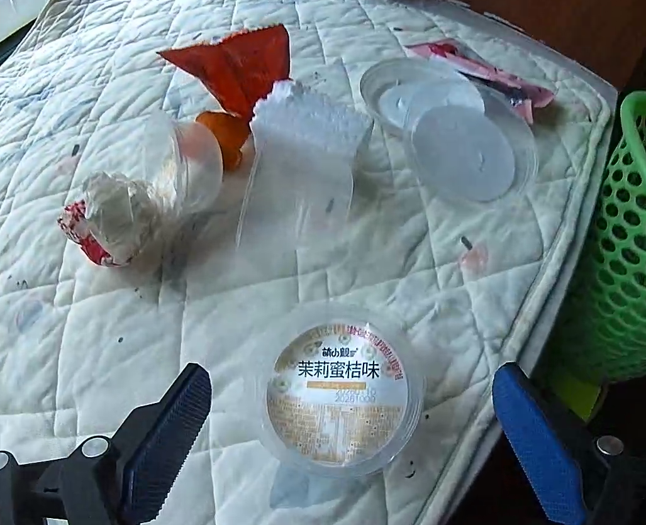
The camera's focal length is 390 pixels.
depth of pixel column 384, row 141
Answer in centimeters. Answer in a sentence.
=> Pixel column 384, row 141 appears at a camera distance of 25.9 centimeters.
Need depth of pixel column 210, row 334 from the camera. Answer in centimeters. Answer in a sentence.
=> Along the camera's viewing axis, pixel column 210, row 334 is 18.8 centimeters out.
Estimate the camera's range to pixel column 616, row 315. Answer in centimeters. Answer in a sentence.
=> The z-distance from the camera to pixel column 616, row 315 is 25.7 centimeters.
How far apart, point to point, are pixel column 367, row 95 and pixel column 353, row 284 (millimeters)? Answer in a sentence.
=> The 3D distance between pixel column 367, row 95 and pixel column 353, row 284 comes to 155 millimeters.
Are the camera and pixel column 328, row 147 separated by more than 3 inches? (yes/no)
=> Yes.
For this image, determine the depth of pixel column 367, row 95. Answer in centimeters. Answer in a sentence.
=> From the lens, pixel column 367, row 95 is about 27.2 centimeters away.
